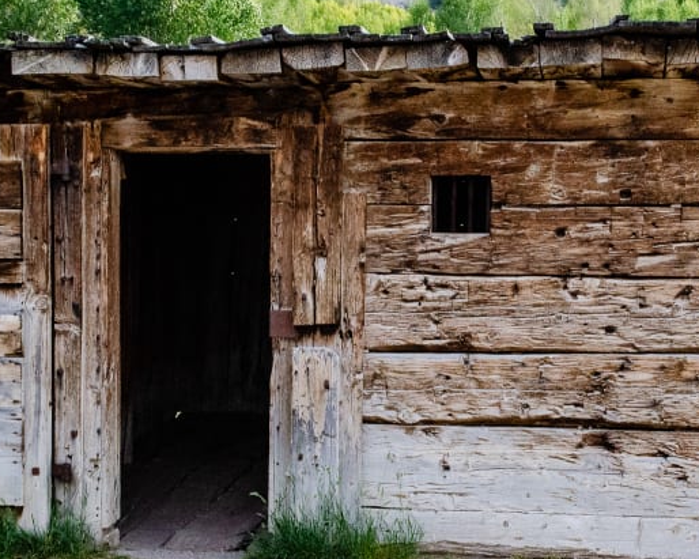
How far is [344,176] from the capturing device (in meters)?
5.76

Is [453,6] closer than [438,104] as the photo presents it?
No

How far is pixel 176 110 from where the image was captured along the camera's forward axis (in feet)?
19.3

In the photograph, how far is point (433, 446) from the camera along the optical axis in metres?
5.75

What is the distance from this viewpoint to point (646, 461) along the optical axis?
18.3 feet

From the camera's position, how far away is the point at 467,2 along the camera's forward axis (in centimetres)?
4751

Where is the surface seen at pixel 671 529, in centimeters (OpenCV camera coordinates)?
(170, 132, 558)

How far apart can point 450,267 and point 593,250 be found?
753 millimetres

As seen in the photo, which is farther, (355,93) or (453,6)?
(453,6)

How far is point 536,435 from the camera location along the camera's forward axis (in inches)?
224

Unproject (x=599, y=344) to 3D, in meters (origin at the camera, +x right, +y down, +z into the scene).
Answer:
(1.32, 0.34, 5.62)

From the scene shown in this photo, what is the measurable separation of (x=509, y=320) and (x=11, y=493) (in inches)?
115

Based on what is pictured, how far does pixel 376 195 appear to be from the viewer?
574 centimetres

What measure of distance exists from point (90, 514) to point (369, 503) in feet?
5.17

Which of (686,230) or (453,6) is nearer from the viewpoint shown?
(686,230)

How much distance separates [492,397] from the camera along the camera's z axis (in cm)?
570

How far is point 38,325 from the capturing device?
19.6 ft

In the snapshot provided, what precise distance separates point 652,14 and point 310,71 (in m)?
36.8

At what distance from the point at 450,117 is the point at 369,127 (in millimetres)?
438

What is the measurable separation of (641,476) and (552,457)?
47cm

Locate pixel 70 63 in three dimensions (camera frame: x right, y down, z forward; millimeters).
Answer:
(-1416, -1096, 5477)
